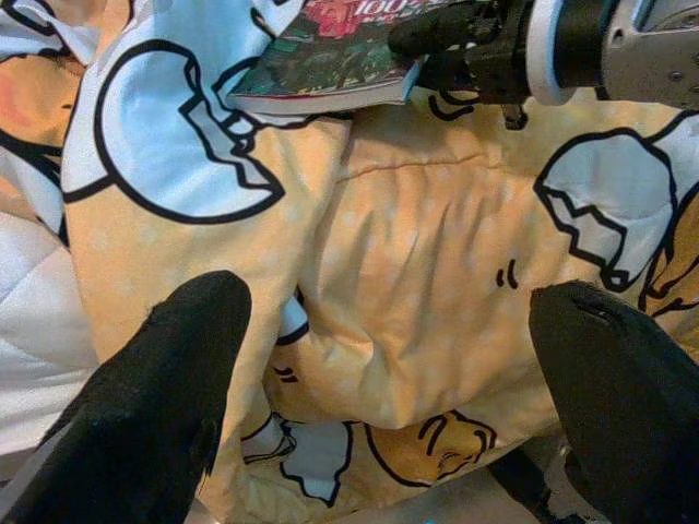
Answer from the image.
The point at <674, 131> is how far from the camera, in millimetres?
333
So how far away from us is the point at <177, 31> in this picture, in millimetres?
290
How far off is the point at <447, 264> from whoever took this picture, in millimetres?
322
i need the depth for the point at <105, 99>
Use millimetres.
261
